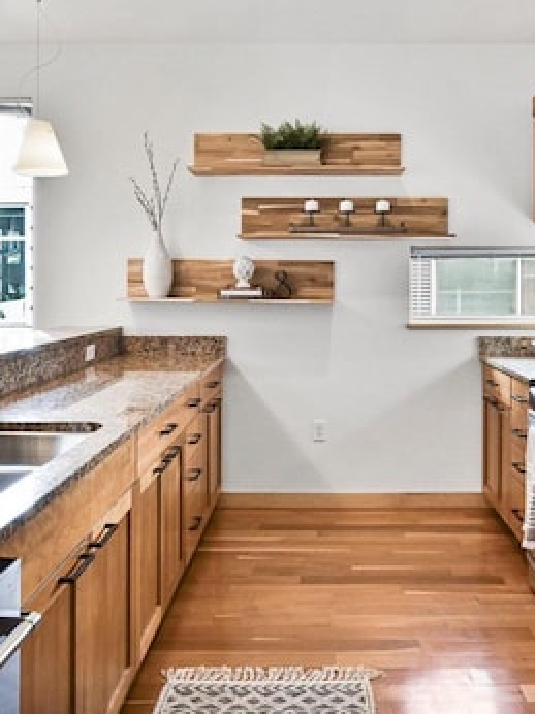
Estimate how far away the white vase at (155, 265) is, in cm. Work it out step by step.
Opposite edges: (157, 231), (157, 300)
Actual size ≈ 39.1 cm
Apparent size = 300 − 231 = 69 px
Focal length ≈ 730 px
Distance = focal length × actual size / apparent size = 730 × 39.1 / 69 = 413.7 cm
